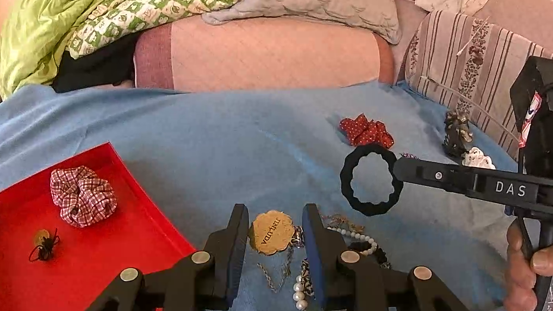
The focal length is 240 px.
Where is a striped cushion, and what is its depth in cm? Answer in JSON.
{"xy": [474, 63], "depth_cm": 49.4}
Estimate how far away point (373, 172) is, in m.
0.34
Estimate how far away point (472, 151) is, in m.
0.39
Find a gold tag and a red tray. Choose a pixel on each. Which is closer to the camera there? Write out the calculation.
Gold tag: at (268, 232), depth ≈ 11.5 cm
Red tray: at (152, 212), depth ≈ 21.5 cm
Compare the depths: 11.5 < 21.5
Answer: gold tag
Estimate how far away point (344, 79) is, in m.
0.69
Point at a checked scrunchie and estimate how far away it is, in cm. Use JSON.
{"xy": [82, 197], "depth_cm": 18.8}
